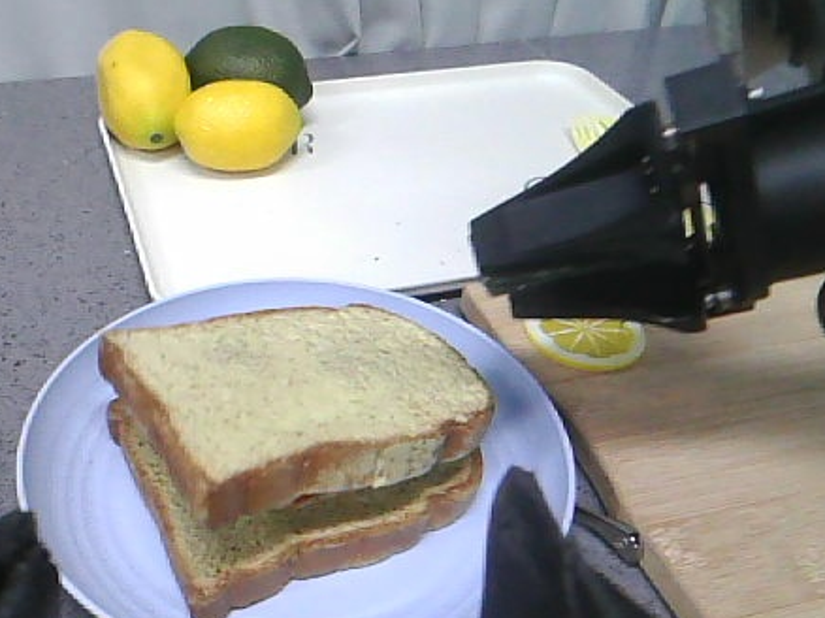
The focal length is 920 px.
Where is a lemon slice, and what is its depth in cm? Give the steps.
Location: (592, 343)
Edges: (535, 344), (645, 344)
Span in pixels = 645 - 535 = 110 px
Real span ≈ 5.4 cm
Depth = focal length · real span / span in pixels = 920 · 5.4 / 110 = 45.2 cm
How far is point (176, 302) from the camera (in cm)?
44.8
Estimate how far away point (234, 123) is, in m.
0.57
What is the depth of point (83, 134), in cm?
64.8
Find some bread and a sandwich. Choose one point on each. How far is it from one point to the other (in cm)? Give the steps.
Bread: pixel (274, 407), depth ≈ 34.8 cm
Sandwich: pixel (298, 441), depth ≈ 33.3 cm
Gap across the image ≈ 1.5 cm
Depth gap = 34.8 - 33.3 = 1.5 cm
Distance = √(gap across the image² + depth gap²) = √(1.5² + 1.5²) = 2.1 cm
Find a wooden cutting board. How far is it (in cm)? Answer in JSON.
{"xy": [737, 445], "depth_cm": 40.2}
